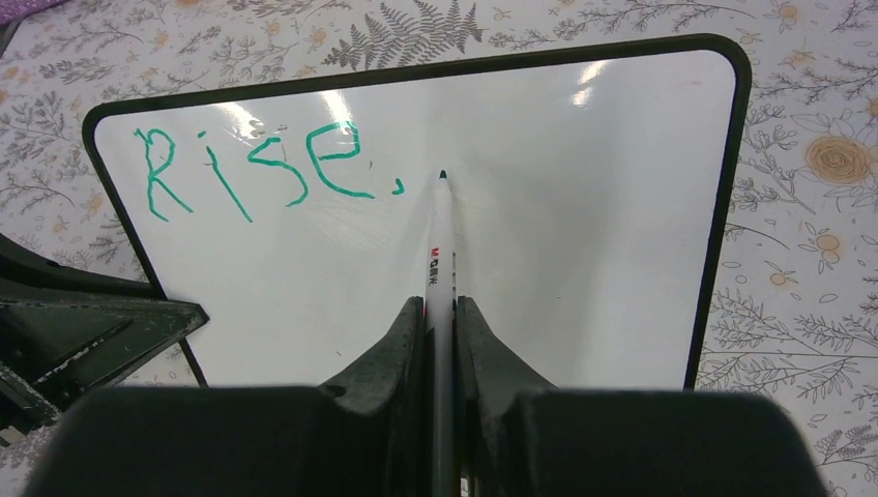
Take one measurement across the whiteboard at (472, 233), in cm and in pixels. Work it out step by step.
Real size ≈ 29.7 cm
Endpoints: (146, 267), (725, 208)
Size in pixels = √((725 - 146)² + (267 - 208)²) = 582 px
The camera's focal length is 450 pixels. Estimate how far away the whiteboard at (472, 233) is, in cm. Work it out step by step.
Depth = focal length · real size / size in pixels = 450 · 29.7 / 582 = 23.0 cm
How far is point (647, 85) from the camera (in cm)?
18.0
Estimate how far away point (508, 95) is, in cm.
18.6
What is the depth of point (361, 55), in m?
0.43
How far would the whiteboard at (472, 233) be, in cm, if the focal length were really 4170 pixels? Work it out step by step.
Depth = focal length · real size / size in pixels = 4170 · 29.7 / 582 = 212.8 cm
